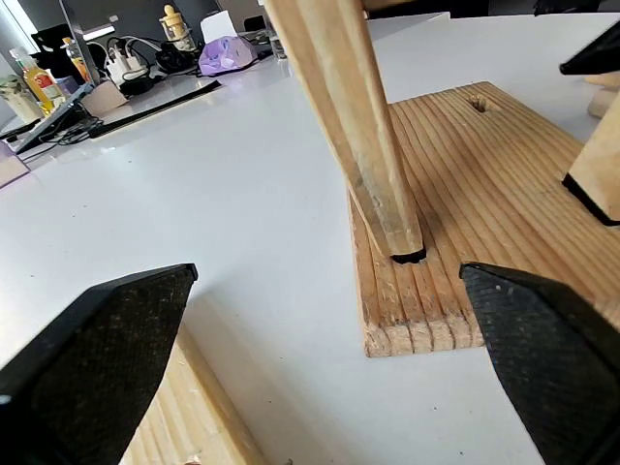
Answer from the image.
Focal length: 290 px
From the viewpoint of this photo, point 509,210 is 15 centimetres away.
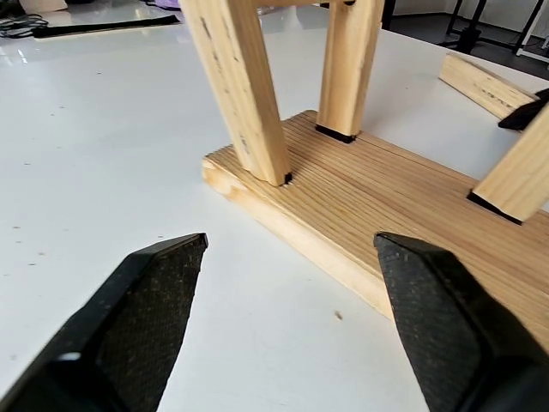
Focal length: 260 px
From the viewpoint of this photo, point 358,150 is 24 centimetres away.
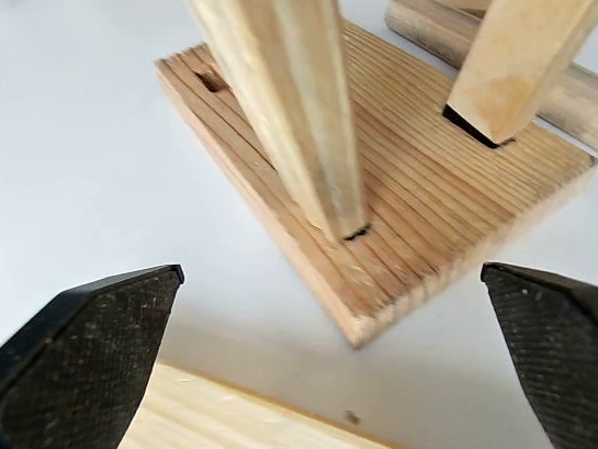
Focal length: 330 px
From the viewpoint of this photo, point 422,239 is 14 centimetres away.
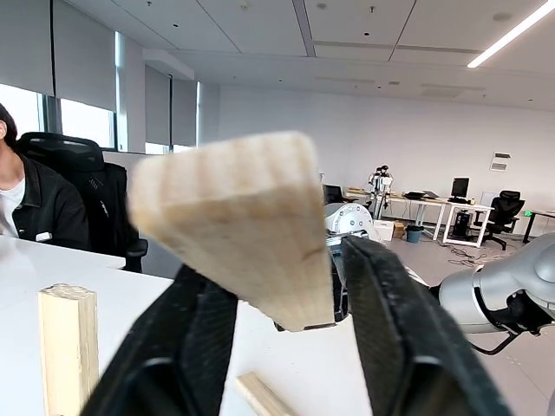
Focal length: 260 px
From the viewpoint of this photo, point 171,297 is 6 centimetres away.
